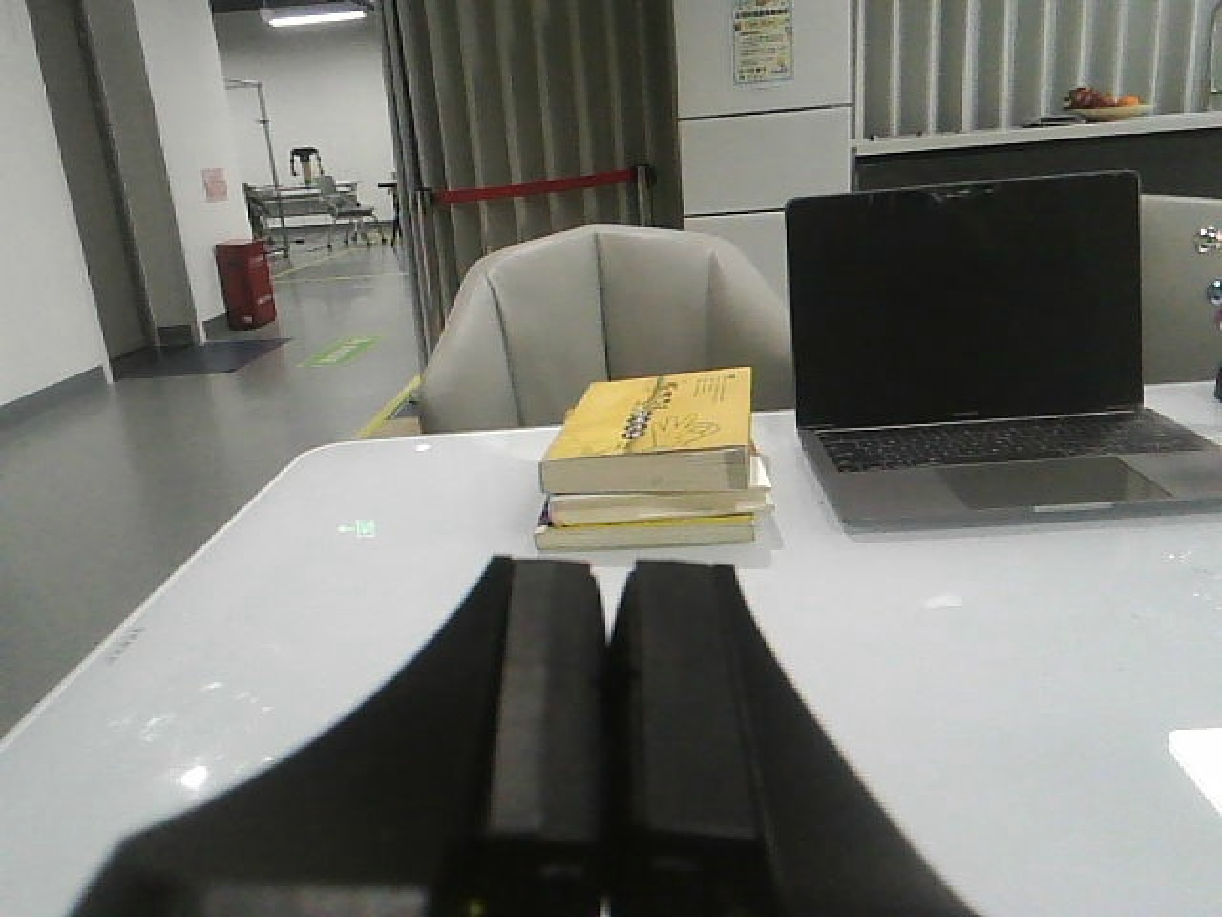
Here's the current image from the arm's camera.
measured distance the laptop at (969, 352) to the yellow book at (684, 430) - 0.311 metres.
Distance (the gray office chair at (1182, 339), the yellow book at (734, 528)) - 0.699 metres.
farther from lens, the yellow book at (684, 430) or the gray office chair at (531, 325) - The gray office chair.
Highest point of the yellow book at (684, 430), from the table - 0.070 metres.
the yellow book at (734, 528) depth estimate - 0.647 metres.
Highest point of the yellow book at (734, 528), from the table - 0.017 metres.
